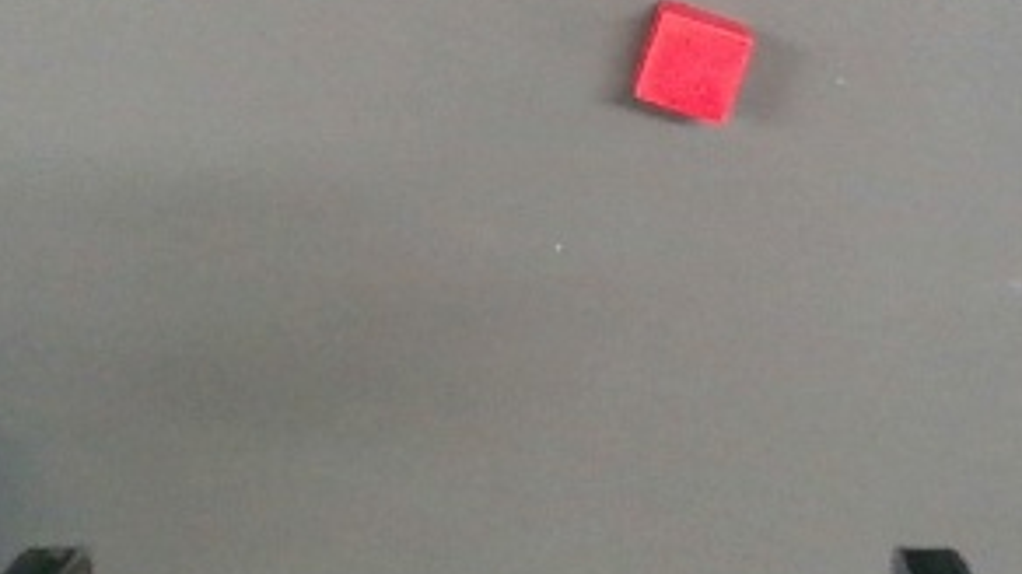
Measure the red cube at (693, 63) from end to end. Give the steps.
Physical span ≈ 4.2 cm
Endpoints: (676, 114), (710, 15)
Span in pixels = √((710 − 676)² + (114 − 15)²) = 105 px
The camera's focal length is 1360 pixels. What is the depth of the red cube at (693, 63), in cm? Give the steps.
Distance from the camera = focal length × physical span ÷ span in pixels = 1360 × 4.2 ÷ 105 = 54.4 cm
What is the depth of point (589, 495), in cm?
58.7
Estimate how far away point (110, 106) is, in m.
0.562
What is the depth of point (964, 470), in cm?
57.6
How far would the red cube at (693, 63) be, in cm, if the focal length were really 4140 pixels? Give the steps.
Distance from the camera = focal length × physical span ÷ span in pixels = 4140 × 4.2 ÷ 105 = 165.6 cm
